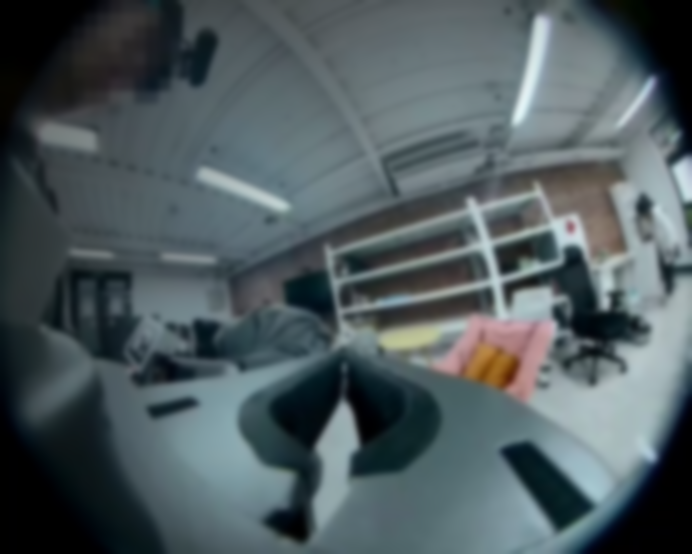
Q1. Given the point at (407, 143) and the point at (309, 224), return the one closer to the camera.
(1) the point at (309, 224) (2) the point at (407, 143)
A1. 2

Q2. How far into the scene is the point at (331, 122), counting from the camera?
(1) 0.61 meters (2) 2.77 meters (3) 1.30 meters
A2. 3

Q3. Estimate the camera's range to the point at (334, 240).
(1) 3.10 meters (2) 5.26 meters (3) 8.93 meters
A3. 1

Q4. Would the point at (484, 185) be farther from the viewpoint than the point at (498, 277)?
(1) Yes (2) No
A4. 1

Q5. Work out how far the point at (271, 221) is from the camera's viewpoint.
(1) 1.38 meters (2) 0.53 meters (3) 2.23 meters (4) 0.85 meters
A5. 3

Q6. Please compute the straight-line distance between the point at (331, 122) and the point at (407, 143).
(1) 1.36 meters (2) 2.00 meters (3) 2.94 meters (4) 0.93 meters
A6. 4

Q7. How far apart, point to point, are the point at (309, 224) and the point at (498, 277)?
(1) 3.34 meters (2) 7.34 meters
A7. 1

